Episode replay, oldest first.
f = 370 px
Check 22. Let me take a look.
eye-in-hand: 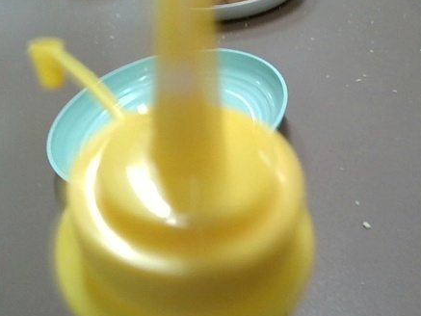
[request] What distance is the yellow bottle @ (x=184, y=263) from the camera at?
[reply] ~8.4 cm
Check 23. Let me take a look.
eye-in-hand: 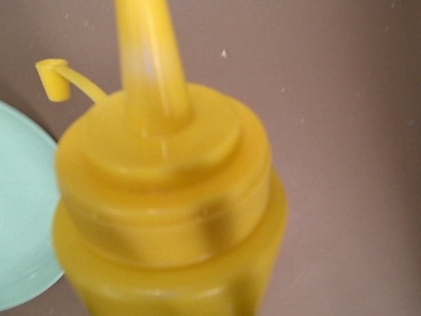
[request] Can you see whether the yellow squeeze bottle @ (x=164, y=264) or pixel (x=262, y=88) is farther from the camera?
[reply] Pixel (x=262, y=88)
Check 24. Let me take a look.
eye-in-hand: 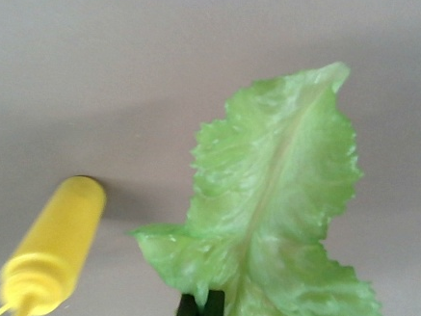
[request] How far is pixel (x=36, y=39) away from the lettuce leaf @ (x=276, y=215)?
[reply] ~27.7 cm
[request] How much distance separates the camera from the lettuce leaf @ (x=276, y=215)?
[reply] ~16.7 cm
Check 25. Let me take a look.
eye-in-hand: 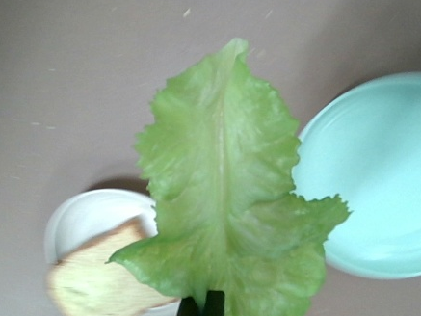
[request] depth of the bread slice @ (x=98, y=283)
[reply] ~45.4 cm
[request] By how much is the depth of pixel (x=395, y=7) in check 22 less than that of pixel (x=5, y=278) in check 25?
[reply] 11.1 cm
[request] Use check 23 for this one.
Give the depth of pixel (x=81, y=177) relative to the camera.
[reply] ~7.2 cm
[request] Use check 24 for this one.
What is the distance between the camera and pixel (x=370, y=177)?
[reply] ~39.3 cm
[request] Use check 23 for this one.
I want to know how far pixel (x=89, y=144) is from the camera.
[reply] ~7.5 cm
